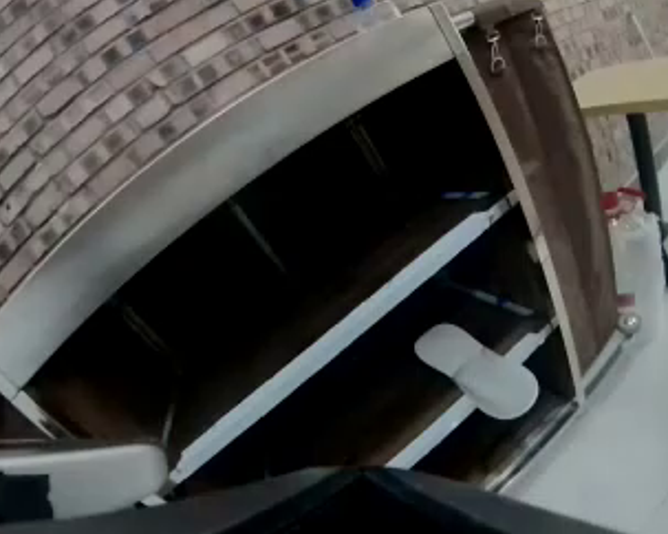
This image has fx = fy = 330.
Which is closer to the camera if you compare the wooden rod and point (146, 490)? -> I don't see a wooden rod.
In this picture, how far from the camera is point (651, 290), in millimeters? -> Its depth is about 743 mm.
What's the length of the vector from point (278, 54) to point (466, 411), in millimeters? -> 964 mm
